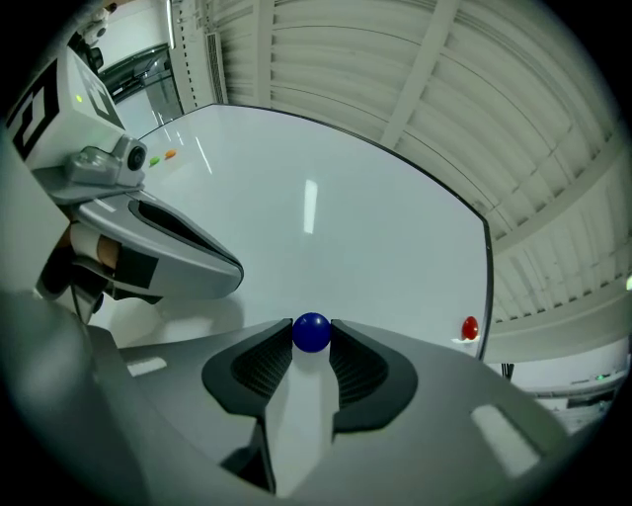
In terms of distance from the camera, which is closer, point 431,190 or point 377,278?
point 377,278

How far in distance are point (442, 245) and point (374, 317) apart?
0.153 meters

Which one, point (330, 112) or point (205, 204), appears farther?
point (330, 112)

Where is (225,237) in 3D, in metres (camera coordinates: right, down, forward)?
(-0.097, -0.013, 0.150)

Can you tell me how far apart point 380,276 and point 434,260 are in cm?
8.7

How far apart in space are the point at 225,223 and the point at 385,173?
10.64 inches

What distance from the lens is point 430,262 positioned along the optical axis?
0.160 metres

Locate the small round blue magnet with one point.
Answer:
(312,332)

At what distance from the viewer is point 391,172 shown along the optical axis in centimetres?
24.8

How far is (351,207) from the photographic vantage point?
188mm

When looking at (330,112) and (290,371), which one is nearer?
(290,371)

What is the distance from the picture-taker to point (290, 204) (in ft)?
0.590

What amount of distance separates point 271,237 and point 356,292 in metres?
0.103

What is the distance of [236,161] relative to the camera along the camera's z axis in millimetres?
219

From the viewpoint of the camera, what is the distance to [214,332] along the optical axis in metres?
0.109

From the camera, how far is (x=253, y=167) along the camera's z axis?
212 mm

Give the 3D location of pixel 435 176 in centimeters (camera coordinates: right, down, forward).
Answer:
(110.8, -66.5, 106.7)

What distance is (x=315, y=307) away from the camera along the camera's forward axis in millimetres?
127
